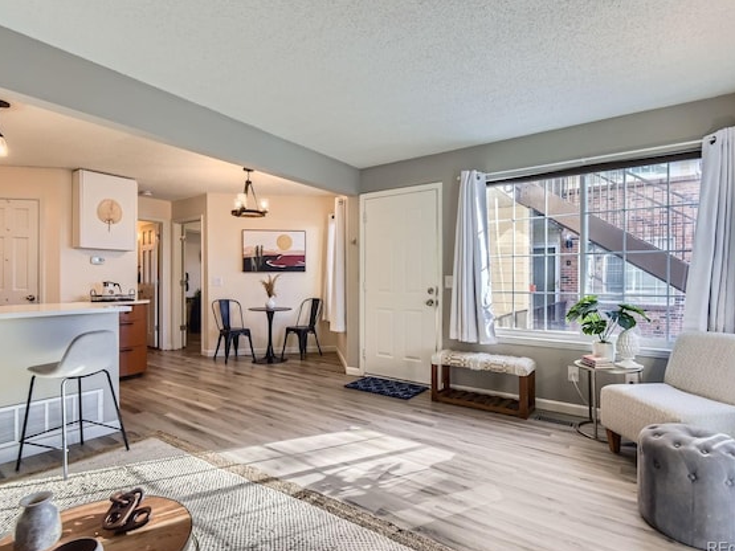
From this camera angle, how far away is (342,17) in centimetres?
215

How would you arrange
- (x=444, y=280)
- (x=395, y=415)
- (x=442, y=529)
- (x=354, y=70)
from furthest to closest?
(x=444, y=280), (x=395, y=415), (x=354, y=70), (x=442, y=529)

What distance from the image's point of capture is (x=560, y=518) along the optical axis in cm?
211

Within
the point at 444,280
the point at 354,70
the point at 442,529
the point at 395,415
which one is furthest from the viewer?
the point at 444,280

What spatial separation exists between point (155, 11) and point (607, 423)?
3704 millimetres

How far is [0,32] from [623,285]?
4616mm

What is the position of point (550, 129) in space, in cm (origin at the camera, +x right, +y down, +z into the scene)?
(167, -134, 377)

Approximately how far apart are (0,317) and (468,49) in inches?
136

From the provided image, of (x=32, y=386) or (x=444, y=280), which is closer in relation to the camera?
(x=32, y=386)

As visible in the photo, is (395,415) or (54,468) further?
(395,415)

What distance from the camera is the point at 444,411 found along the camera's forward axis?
381 centimetres

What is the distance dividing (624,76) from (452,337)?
8.53ft

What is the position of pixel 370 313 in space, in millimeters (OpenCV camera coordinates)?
(31, 465, 5060)

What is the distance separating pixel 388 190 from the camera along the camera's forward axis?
4.88 meters

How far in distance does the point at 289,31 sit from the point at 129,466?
2863 millimetres

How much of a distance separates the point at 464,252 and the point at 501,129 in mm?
1190

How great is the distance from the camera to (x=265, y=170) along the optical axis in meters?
3.94

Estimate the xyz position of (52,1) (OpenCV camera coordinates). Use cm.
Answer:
(-154, -134, 202)

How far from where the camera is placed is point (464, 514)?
214 centimetres

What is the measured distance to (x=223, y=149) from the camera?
3.43 metres

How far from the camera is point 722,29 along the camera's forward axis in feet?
7.38

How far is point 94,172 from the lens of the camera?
520cm

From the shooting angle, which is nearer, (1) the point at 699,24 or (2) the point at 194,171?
(1) the point at 699,24
